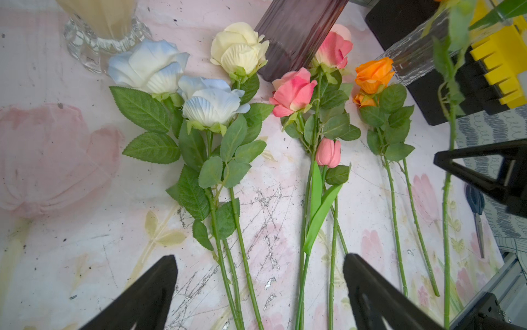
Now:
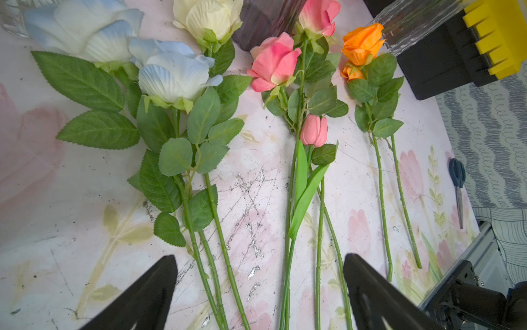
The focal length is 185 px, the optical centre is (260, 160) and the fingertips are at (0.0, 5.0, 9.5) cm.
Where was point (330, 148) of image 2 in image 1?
[343, 169]
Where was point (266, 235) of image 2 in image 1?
[283, 248]
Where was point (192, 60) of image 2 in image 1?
[229, 93]
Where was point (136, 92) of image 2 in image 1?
[178, 116]
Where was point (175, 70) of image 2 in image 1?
[214, 101]
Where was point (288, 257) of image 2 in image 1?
[302, 271]
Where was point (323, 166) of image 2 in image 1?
[336, 185]
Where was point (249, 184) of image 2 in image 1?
[268, 199]
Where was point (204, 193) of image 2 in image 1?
[228, 205]
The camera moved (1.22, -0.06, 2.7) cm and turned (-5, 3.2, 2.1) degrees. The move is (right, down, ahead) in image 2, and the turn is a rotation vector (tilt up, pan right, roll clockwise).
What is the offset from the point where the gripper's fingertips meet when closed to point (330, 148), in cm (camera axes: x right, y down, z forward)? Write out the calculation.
Same point in image 1: (343, 169)
Lens distortion: small
Without the rotation = (343, 169) rotated by (5, -3.2, -2.1) degrees = (331, 150)
Parallax in y = 150 - 148 = 2 px, too small to triangulate
Depth by eye ~ 27.2 cm
Right of the camera = (x - centre x) * depth / focal length = (330 - 260) * 27.2 / 185 = 10.3 cm
Down from the camera = (y - centre y) * depth / focal length = (148 - 160) * 27.2 / 185 = -1.8 cm
Offset = (right, down, depth) - fingertips = (10.3, -1.8, 27.2) - (0.0, 5.0, 9.5) = (10.3, -6.8, 17.7) cm
If I closed now, would that point be between the fingertips? no
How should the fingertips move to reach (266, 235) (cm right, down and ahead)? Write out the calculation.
Same point in image 1: (283, 248)
Lens distortion: small
Without the rotation = (283, 248) rotated by (5, -3.2, -2.1) degrees = (275, 228)
Parallax in x = 275 - 266 = 9 px, too small to triangulate
Depth by eye ~ 24.1 cm
Right of the camera ~ 0.9 cm
Down from the camera ~ 9.1 cm
Offset = (right, down, depth) - fingertips = (0.9, 9.1, 24.1) - (0.0, 5.0, 9.5) = (0.9, 4.1, 14.6) cm
If I closed now, would that point be between the fingertips? no
